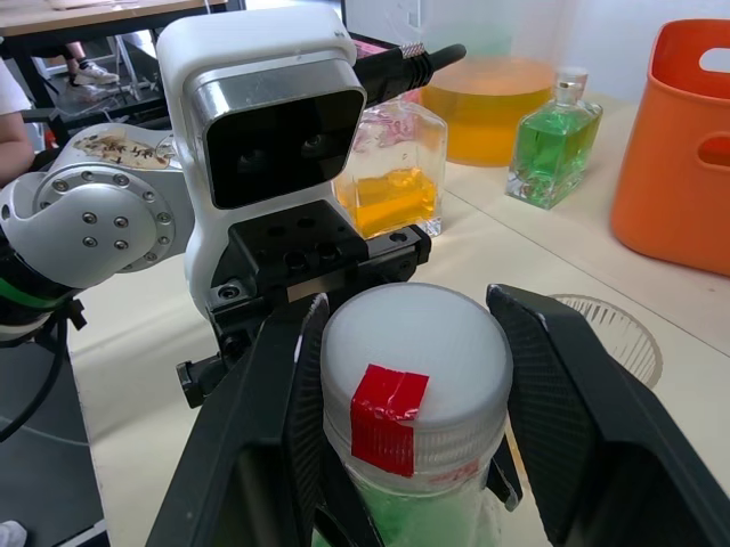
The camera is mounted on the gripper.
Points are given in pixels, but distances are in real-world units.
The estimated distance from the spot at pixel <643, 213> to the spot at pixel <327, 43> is 37.2 centimetres.
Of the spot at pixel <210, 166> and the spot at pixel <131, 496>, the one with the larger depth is the spot at pixel <131, 496>.
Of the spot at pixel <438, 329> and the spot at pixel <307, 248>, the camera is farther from the spot at pixel <307, 248>.
